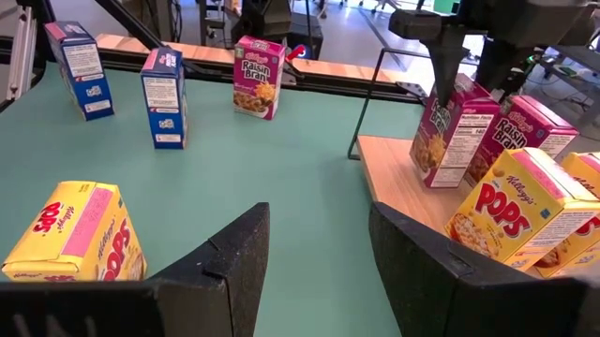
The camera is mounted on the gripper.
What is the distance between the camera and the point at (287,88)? approx. 648 mm
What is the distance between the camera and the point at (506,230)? approx. 275 mm
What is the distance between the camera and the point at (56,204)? approx. 205 mm
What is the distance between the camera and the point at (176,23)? approx. 1709 mm
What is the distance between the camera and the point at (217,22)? approx. 2532 mm
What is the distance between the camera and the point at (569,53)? approx. 2750 mm
